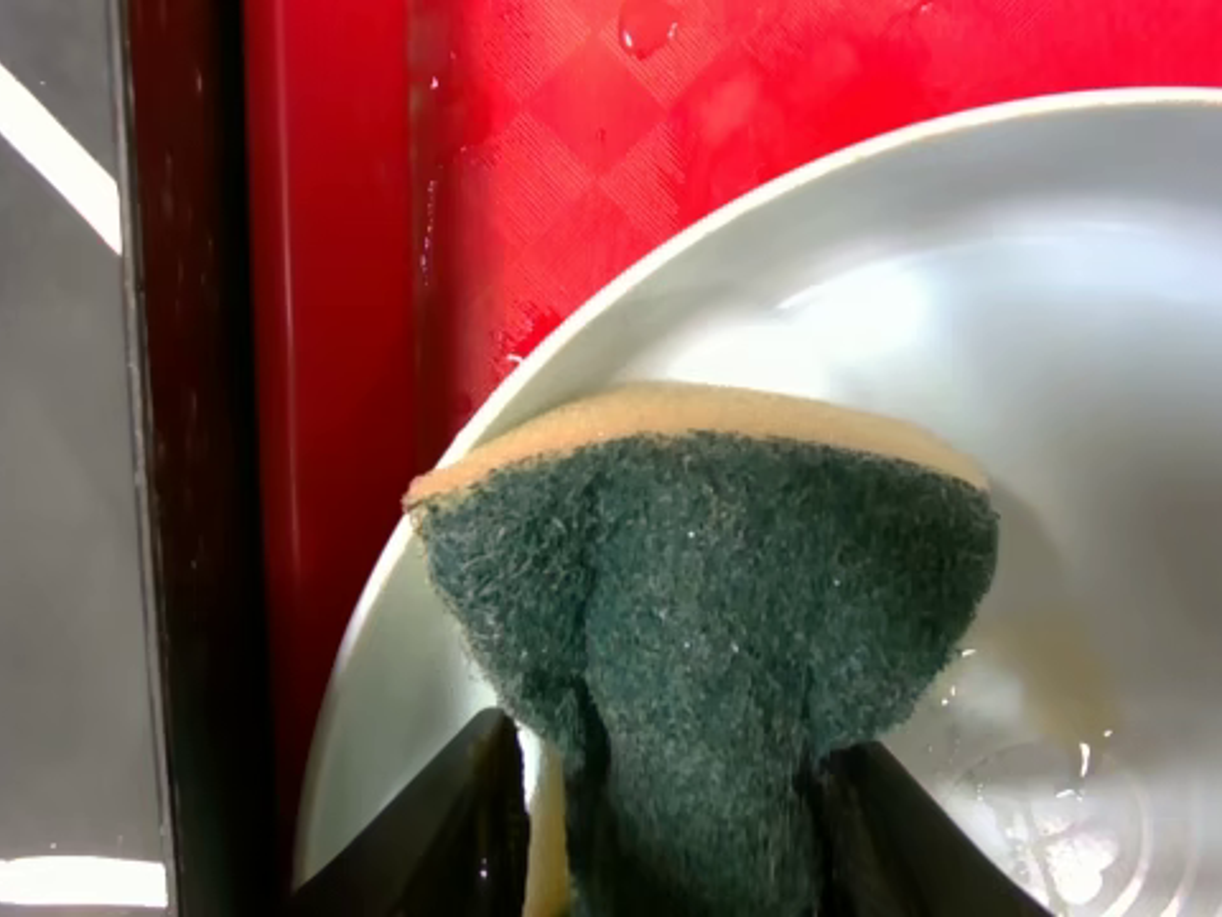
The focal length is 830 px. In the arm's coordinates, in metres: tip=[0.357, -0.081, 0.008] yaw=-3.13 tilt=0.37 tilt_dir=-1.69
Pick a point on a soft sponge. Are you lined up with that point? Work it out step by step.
Soft sponge: at (706, 587)
Spot straight below the gripper: (660, 753)
Gap right in the image ≈ 0.004 m
Gap up in the image ≈ 0.022 m
Image right, in the arm's axes = (cos(yaw), sin(yaw)) = (cos(-3.13), sin(-3.13)) = (-1.000, -0.012)
Image up, in the arm's axes = (-sin(yaw), cos(yaw)) = (0.012, -1.000)
Move = gap right * image right + gap up * image up = 0.004 * (-1.000, -0.012) + 0.022 * (0.012, -1.000) = (-0.004, -0.022) m
Goal = tip + move = (0.357, -0.081) + (-0.004, -0.022) = (0.353, -0.103) m
Distance to move = sqrt((-0.004)^2 + (-0.022)^2) = 0.022 m
Lined up (within 0.02 m)? 0.022 >= 0.02, so no
